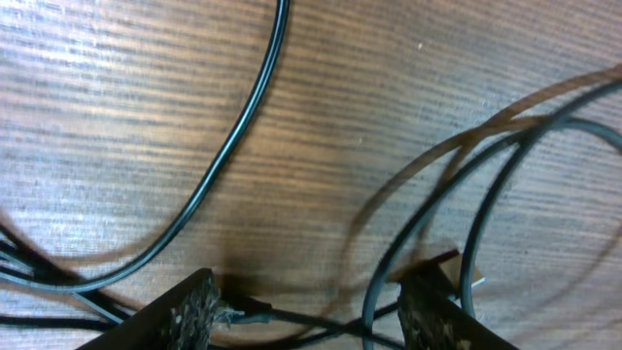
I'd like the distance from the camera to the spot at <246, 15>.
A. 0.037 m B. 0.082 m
B. 0.082 m
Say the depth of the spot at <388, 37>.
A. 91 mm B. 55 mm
A. 91 mm
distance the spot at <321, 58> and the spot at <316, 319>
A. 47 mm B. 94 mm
B. 94 mm
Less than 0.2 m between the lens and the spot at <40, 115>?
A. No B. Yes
B. Yes
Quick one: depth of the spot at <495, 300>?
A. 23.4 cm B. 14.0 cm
B. 14.0 cm
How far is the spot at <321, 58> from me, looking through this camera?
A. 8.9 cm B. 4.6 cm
A. 8.9 cm
